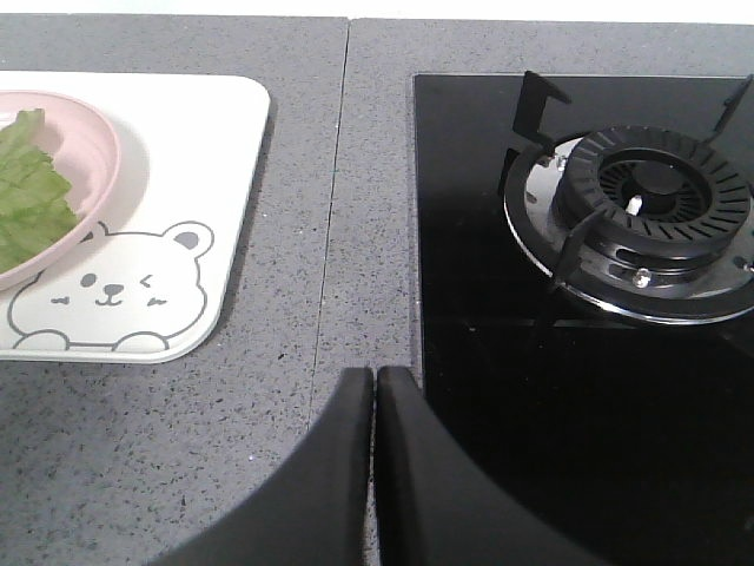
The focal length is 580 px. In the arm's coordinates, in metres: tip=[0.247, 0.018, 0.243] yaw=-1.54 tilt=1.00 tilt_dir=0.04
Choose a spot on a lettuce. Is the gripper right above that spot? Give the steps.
Lettuce: at (31, 189)
Where the gripper would land: (371, 561)
Offset right in the picture ≈ -0.222 m
Offset up in the picture ≈ 0.216 m
Picture right, in the arm's axes = (cos(yaw), sin(yaw)) = (cos(-1.54), sin(-1.54)) = (0.031, -1.000)
Picture up, in the arm's axes = (-sin(yaw), cos(yaw)) = (1.000, 0.031)
Move = offset right * picture right + offset up * picture up = -0.222 * (0.031, -1.000) + 0.216 * (1.000, 0.031) = (0.209, 0.229) m
Target = tip + move = (0.247, 0.018) + (0.209, 0.229) = (0.456, 0.247) m
Length of the move = sqrt(0.209^2 + 0.229^2) = 0.310 m
Lined up (within 0.02 m)? 0.310 >= 0.02, so no
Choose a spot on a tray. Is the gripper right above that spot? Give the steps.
Tray: at (225, 189)
Where the gripper would land: (371, 561)
Offset right in the picture ≈ -0.106 m
Offset up in the picture ≈ 0.241 m
Picture right, in the arm's axes = (cos(yaw), sin(yaw)) = (cos(-1.54), sin(-1.54)) = (0.031, -1.000)
Picture up, in the arm's axes = (-sin(yaw), cos(yaw)) = (1.000, 0.031)
Move = offset right * picture right + offset up * picture up = -0.106 * (0.031, -1.000) + 0.241 * (1.000, 0.031) = (0.238, 0.113) m
Target = tip + move = (0.247, 0.018) + (0.238, 0.113) = (0.485, 0.131) m
Length of the move = sqrt(0.238^2 + 0.113^2) = 0.263 m
Lined up (within 0.02 m)? 0.263 >= 0.02, so no
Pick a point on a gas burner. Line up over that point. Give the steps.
Gas burner: at (642, 202)
Where the gripper would land: (371, 561)
Offset right in the picture ≈ 0.164 m
Offset up in the picture ≈ 0.199 m
Picture right, in the arm's axes = (cos(yaw), sin(yaw)) = (cos(-1.54), sin(-1.54)) = (0.031, -1.000)
Picture up, in the arm's axes = (-sin(yaw), cos(yaw)) = (1.000, 0.031)
Move = offset right * picture right + offset up * picture up = 0.164 * (0.031, -1.000) + 0.199 * (1.000, 0.031) = (0.204, -0.158) m
Target = tip + move = (0.247, 0.018) + (0.204, -0.158) = (0.451, -0.140) m
Length of the move = sqrt(0.204^2 + (-0.158)^2) = 0.258 m
Already lined up (within 0.02 m)? 0.258 >= 0.02, so no
